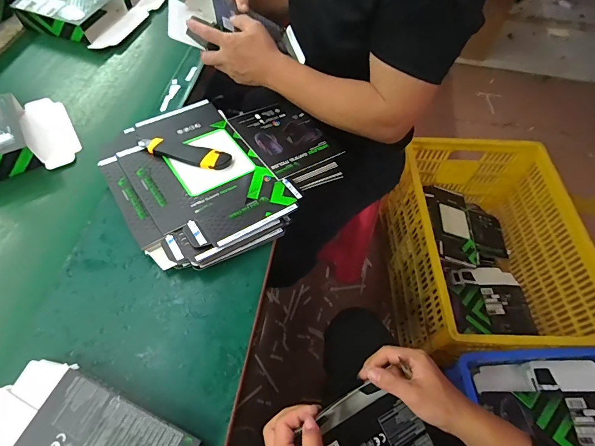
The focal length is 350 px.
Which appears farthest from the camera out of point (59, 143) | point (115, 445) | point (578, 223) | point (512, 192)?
point (512, 192)

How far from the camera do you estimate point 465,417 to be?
42.1cm

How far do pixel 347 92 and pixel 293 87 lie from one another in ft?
0.340

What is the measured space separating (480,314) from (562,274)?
27.8cm

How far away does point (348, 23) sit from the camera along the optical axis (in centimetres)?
60.1

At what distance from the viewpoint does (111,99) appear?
2.449ft

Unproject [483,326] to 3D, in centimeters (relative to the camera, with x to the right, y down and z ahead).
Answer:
(63.3, 35.3, 119.4)

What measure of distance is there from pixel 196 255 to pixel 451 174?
3.835ft

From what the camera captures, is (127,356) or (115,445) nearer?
(115,445)

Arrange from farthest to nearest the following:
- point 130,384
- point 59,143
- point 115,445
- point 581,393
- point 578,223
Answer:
point 578,223 → point 581,393 → point 59,143 → point 130,384 → point 115,445

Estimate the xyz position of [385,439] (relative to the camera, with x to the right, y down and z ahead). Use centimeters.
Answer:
(11.1, 27.3, 44.3)

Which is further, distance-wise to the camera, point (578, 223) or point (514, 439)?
point (578, 223)

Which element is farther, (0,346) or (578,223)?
(578,223)

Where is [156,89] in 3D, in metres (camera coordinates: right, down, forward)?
(-0.309, -0.293, 0.774)

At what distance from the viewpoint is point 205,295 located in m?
0.521

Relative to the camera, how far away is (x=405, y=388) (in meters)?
0.427

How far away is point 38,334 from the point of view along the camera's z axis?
0.484m

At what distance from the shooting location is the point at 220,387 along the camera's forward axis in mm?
458

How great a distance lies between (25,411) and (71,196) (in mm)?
343

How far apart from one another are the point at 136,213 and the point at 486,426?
555mm

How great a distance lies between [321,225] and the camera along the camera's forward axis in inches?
35.70

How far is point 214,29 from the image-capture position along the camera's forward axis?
2.055 feet

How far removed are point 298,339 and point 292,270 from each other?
450 mm
